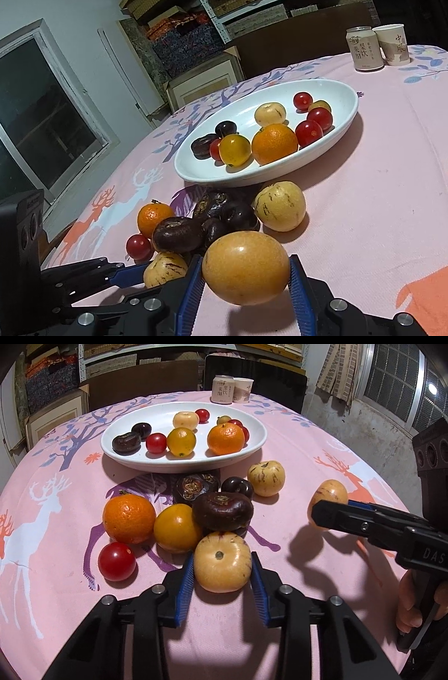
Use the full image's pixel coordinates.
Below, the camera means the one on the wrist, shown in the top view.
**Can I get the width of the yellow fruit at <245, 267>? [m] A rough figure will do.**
Approx. 0.04m

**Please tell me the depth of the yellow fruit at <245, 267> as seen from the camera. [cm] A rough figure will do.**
Approx. 10cm

